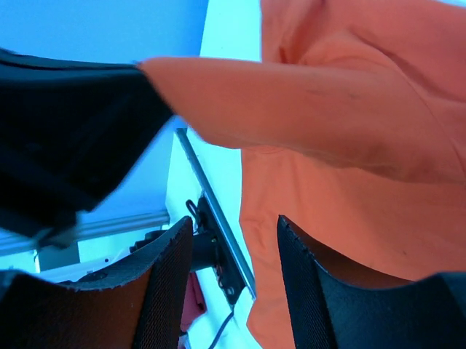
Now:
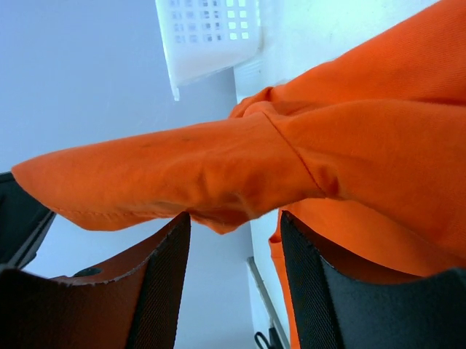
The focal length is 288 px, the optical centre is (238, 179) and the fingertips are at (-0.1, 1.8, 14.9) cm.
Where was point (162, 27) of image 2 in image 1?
out of view
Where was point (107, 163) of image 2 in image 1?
[274, 100]
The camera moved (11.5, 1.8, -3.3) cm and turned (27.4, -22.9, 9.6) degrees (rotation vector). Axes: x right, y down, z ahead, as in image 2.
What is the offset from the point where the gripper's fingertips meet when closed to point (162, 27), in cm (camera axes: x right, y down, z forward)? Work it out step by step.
Same point in image 1: out of view, so can't triangulate
Depth by eye ≈ 25.6 cm
Right of the camera ≈ -6.9 cm
Down from the camera ≈ -13.7 cm
Offset = (right, down, depth) - fingertips = (-6.9, -13.7, 25.6) - (-0.1, 1.8, 14.9) = (-6.8, -15.5, 10.7) cm
Would closing now pinch that exact spot? no
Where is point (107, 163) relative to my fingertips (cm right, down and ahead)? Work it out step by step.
Same point in image 1: (274, 100)
Lens distortion: small
Without the rotation = (274, 100) rotated by (-27.4, 22.9, -9.6) degrees = (400, 224)
Parallax in x = 400 - 107 = 293 px
Pixels from centre = 400 - 238 = 162 px
Depth = (focal length · move right - pixels from centre · move ahead) / parallax = (288 · 11.5 - 162 · (-3.3)) / 293 = (3312 - (-534.6)) / 293 = 3846.6 / 293 = 13.1 cm
Right of the camera = (x - centre x) · depth / focal length = (107 - 238) · 13.1 / 288 = -6.0 cm
Down from the camera = (y - centre y) · depth / focal length = (163 - 179) · 13.1 / 288 = -0.7 cm
Offset = (right, down, depth) - fingertips = (-6.0, -0.7, 13.1) - (-0.1, 1.8, 14.9) = (-5.9, -2.5, -1.8) cm
Would closing now pinch that exact spot? no
